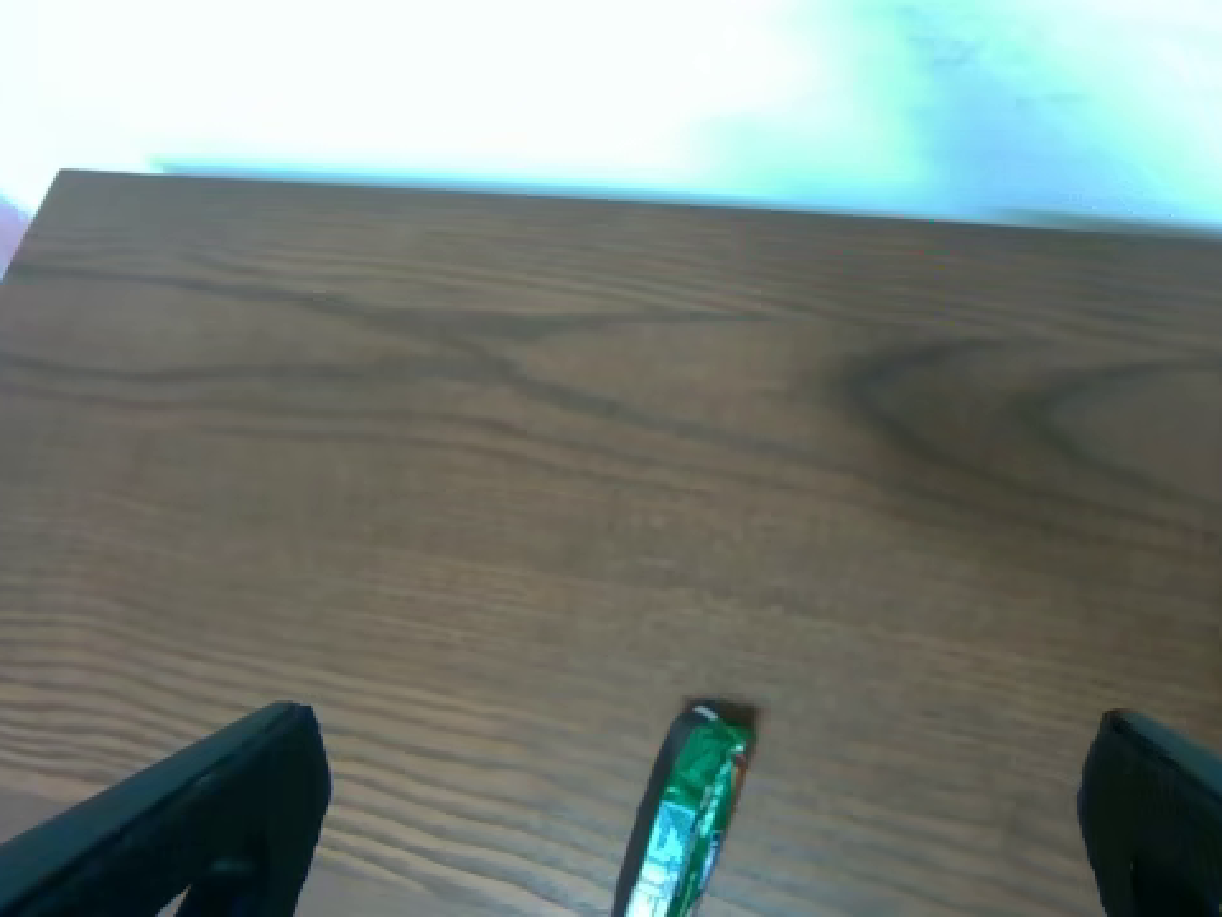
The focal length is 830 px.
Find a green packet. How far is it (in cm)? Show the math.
Pixel: (681, 824)
Edge pixels: (642, 799), (727, 827)
Size in the image = √((727 − 642)² + (827 − 799)²) = 89 px
Physical size ≈ 3.6 cm
Depth = focal length × physical size / size in the image = 830 × 3.6 / 89 = 33.6 cm
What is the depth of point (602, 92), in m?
0.423
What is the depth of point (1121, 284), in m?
0.399
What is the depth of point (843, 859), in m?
0.329
